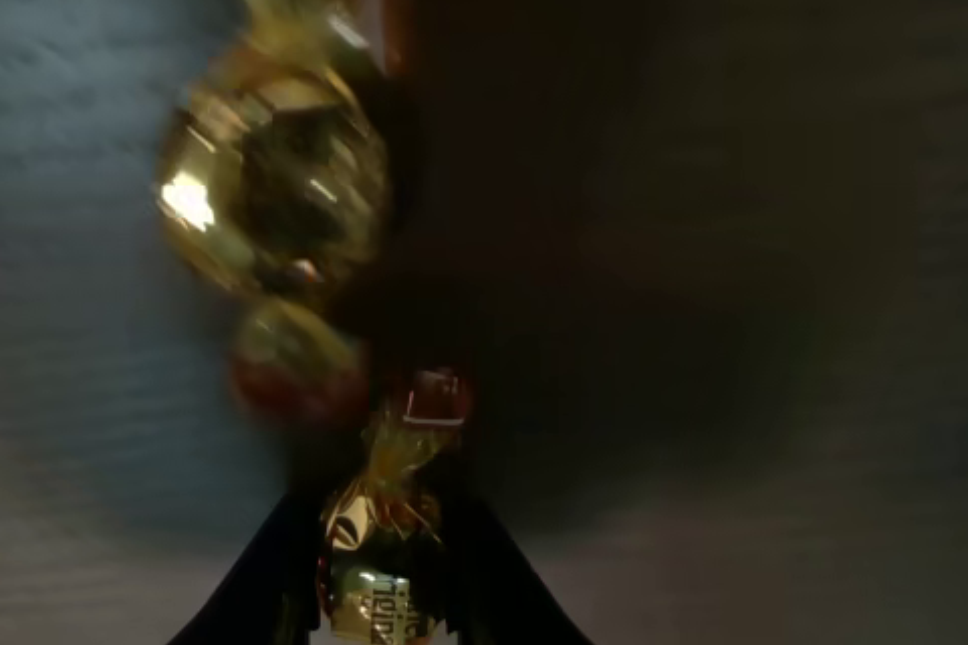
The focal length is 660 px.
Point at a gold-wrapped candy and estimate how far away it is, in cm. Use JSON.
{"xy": [382, 563], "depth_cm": 8.3}
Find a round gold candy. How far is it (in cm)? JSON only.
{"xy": [273, 172], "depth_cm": 5.9}
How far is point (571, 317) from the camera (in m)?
0.085
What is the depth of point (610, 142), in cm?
7.5
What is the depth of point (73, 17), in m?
0.067
